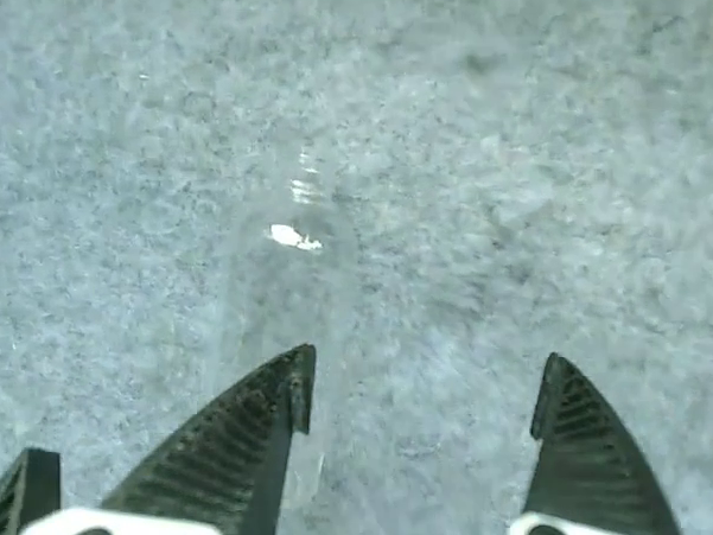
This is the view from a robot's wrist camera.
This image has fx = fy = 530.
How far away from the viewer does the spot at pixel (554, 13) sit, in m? 0.17 meters
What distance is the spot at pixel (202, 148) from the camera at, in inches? 8 inches
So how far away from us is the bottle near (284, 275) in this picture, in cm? 20 centimeters
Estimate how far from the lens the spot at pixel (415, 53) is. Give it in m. 0.18 meters
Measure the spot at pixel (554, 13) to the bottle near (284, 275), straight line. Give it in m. 0.13 meters
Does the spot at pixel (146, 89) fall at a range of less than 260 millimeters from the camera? yes
